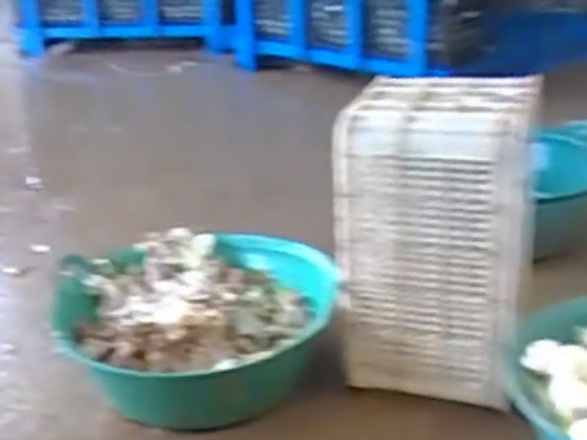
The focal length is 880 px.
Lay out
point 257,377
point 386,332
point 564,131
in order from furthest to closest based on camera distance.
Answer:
1. point 564,131
2. point 386,332
3. point 257,377

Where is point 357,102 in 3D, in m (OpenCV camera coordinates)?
(0.116, -0.210, 1.597)

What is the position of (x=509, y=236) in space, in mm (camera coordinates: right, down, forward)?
(378, 29, 1570)

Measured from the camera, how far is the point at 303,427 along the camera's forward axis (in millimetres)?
1638

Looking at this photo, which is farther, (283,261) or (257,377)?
(283,261)

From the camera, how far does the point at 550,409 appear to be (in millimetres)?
1429

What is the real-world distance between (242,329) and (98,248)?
3.086ft

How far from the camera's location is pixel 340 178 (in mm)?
1598

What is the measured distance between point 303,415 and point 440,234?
0.428 m

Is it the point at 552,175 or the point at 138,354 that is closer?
the point at 138,354

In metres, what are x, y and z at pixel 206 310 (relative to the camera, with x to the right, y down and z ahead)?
(-0.175, 0.183, 1.776)

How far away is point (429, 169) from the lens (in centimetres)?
154.2

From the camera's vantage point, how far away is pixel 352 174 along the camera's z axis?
1586mm

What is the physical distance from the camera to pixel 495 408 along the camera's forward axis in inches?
64.88

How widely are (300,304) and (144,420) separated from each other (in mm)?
453

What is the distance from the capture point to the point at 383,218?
5.300ft

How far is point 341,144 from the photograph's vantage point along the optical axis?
1560mm

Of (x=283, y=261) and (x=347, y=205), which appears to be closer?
(x=347, y=205)

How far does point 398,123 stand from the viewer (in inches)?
59.69

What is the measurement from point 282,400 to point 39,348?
577 millimetres

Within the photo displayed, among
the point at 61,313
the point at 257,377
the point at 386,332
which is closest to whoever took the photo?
the point at 257,377

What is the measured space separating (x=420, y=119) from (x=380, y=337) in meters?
0.429

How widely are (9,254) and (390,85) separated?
1.412 meters
